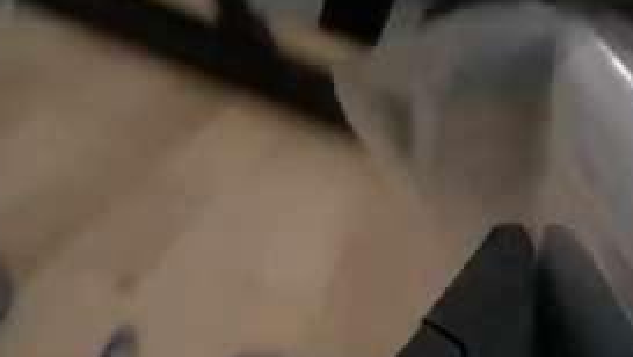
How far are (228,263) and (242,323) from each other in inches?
1.85

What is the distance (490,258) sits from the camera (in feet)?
0.295

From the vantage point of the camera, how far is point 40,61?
560 mm

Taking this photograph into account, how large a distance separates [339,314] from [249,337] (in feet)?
0.184

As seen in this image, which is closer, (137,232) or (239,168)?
(137,232)

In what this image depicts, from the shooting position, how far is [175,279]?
412mm

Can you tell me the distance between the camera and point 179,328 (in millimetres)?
385

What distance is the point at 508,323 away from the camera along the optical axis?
0.073 metres

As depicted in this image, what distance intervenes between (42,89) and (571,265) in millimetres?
497

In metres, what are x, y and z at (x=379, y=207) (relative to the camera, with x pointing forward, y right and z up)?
(0.525, 0.045, -0.020)

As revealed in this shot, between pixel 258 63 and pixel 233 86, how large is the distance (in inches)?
1.10

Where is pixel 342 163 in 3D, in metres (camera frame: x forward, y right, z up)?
(0.562, 0.021, 0.011)

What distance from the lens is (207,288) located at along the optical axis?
0.411 metres

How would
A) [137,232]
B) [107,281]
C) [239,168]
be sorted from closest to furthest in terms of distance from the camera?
[107,281]
[137,232]
[239,168]

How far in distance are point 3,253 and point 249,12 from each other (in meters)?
0.275

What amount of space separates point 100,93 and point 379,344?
0.269 metres

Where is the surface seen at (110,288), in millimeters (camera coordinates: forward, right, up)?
(393, -97, -53)

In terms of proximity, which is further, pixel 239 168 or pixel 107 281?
pixel 239 168

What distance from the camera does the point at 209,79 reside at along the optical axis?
611 mm

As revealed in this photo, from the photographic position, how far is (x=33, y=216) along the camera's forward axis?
0.423 meters

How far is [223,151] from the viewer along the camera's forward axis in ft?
1.740

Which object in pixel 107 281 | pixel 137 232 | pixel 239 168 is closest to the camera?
pixel 107 281
